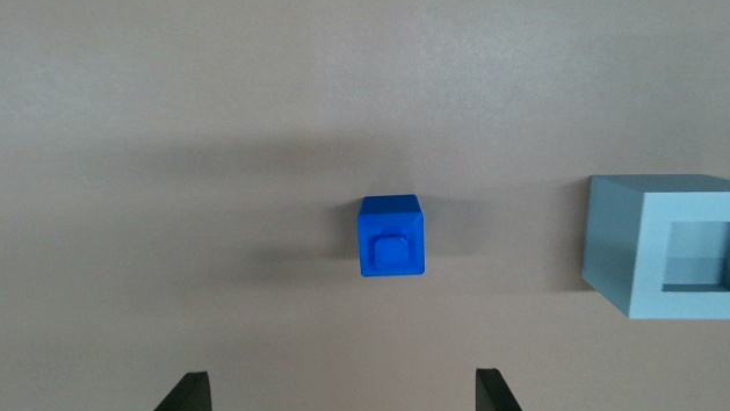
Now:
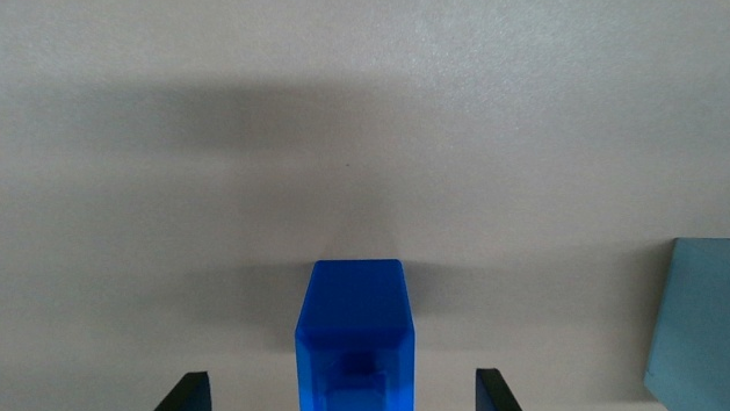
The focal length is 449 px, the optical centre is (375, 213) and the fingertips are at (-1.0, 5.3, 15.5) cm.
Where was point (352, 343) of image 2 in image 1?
[387, 222]
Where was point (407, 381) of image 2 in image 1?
[419, 242]
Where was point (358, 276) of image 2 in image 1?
[390, 200]
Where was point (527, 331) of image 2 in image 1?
[499, 241]
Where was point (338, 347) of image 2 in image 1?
[380, 224]
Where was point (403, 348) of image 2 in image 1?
[416, 223]
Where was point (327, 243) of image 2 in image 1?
[370, 185]
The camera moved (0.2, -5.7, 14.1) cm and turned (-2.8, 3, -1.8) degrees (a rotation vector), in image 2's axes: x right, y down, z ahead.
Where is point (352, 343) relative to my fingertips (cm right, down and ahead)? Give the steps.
In image 1: (387, 222)
Lens distortion: small
Corrected for the turn = (387, 222) rotated by (2.8, -3, 1.8) degrees = (364, 200)
Disparity in y = 200 - 343 = -143 px
Pixels from centre = 200 - 213 = -13 px
Depth = (focal length · move down - pixels from centre · move ahead) / disparity = (449 · (-5.7) - (-13) · 14.1) / (-143) = (-2559.3 - (-183.3)) / (-143) = -2376 / (-143) = 16.6 cm
Right of the camera = (x - centre x) · depth / focal length = (352 - 375) · 16.6 / 449 = -0.9 cm
Down from the camera = (y - centre y) · depth / focal length = (343 - 213) · 16.6 / 449 = 4.8 cm
From the fingertips = (right, down, depth) - fingertips = (-0.9, 4.8, 16.6) - (-1.0, 5.3, 15.5) = (0.1, -0.5, 1.1) cm
Between the fingers? maybe
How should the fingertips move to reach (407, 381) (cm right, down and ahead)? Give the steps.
In image 1: (419, 242)
Lens distortion: small
Corrected for the turn = (419, 242) rotated by (2.8, -3, 1.8) degrees = (395, 221)
Disparity in y = 221 - 381 = -160 px
Pixels from centre = 221 - 213 = 8 px
Depth = (focal length · move down - pixels from centre · move ahead) / disparity = (449 · (-5.7) - 8 · 14.1) / (-160) = (-2559.3 - 112.8) / (-160) = -2672.1 / (-160) = 16.7 cm
Right of the camera = (x - centre x) · depth / focal length = (407 - 375) · 16.7 / 449 = 1.2 cm
Down from the camera = (y - centre y) · depth / focal length = (381 - 213) · 16.7 / 449 = 6.2 cm
From the fingertips = (right, down, depth) - fingertips = (1.2, 6.2, 16.7) - (-1.0, 5.3, 15.5) = (2.2, 0.9, 1.2) cm
Between the fingers? maybe
